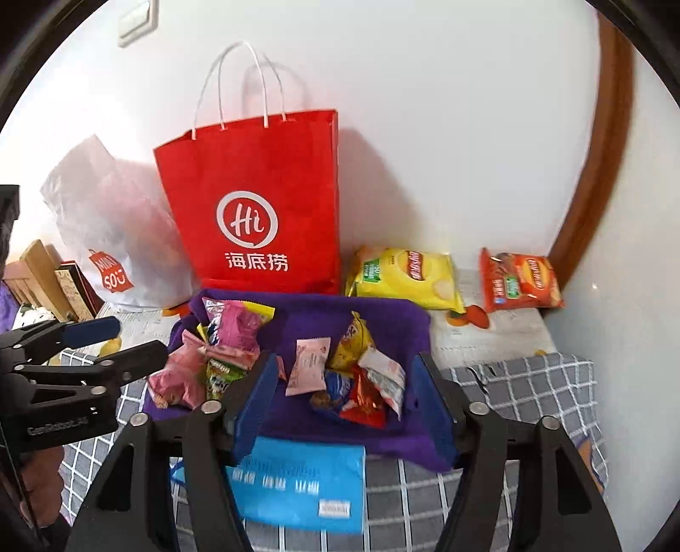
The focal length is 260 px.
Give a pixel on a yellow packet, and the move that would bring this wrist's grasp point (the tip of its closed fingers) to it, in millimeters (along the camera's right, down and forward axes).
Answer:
[353, 344], offset (8, 28, 175)

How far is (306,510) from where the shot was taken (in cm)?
15.8

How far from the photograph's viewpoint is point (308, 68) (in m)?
0.251

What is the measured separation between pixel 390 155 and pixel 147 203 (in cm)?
38.0

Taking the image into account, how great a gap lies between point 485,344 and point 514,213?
24.5cm

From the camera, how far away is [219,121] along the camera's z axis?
29.3 cm

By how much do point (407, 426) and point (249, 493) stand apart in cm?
17.4

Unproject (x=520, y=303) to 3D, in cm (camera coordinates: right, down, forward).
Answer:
(31.5, 2.6, 39.5)

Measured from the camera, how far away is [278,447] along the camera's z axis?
0.651 feet

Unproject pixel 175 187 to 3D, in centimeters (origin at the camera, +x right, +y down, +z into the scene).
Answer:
(-21.4, -12.8, 26.4)

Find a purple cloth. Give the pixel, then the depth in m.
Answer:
[395, 323], 0.360 m

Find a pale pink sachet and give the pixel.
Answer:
[308, 367]

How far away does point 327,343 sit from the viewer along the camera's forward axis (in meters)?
0.322

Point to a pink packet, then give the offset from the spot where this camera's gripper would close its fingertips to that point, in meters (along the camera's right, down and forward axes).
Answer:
[234, 327], offset (-0.135, 0.010, 0.167)

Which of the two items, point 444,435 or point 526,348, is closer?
point 444,435

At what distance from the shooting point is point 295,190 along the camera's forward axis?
270mm

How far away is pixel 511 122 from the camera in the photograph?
0.924 feet

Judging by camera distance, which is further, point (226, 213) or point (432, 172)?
point (432, 172)

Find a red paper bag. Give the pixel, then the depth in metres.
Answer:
(255, 204), 0.285 metres

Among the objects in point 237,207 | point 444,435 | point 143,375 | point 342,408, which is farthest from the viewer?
point 237,207

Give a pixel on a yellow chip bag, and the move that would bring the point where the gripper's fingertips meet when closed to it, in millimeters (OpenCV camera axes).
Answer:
(404, 276), offset (89, -56, 267)

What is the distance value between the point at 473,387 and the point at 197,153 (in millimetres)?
441

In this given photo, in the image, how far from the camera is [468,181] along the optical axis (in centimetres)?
36.4
